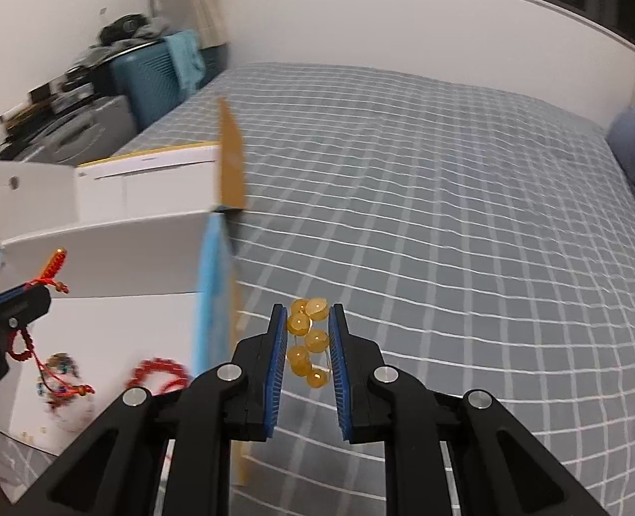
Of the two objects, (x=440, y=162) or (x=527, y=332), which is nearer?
(x=527, y=332)

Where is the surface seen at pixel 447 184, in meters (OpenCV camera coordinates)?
(0.242, -0.133, 0.524)

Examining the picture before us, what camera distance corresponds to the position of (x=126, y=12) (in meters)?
0.712

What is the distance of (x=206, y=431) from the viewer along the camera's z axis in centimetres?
5.4

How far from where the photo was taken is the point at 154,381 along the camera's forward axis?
269mm

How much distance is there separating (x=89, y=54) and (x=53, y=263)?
97.7cm

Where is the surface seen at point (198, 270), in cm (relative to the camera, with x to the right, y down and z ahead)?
(-13.2, 1.5, 32.4)

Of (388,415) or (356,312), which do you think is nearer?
(388,415)

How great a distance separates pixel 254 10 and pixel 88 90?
67.2cm

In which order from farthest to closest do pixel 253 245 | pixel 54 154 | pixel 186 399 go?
pixel 54 154 > pixel 253 245 > pixel 186 399

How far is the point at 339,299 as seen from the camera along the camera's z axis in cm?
34.7

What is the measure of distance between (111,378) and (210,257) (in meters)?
0.200

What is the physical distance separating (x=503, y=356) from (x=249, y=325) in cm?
28.4

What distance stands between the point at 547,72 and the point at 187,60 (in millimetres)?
1256

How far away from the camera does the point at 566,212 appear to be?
47.0 centimetres

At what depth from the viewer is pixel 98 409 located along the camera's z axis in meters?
0.238

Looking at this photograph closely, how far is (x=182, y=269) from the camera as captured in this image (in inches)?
12.55

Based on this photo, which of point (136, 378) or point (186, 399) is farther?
point (136, 378)

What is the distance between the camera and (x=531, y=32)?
24.30 inches

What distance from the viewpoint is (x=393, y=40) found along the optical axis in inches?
32.59

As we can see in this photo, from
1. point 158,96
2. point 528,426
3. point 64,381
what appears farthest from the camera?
point 158,96

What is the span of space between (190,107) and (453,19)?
912mm

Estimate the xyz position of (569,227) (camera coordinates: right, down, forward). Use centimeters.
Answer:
(48.5, -5.0, 44.3)
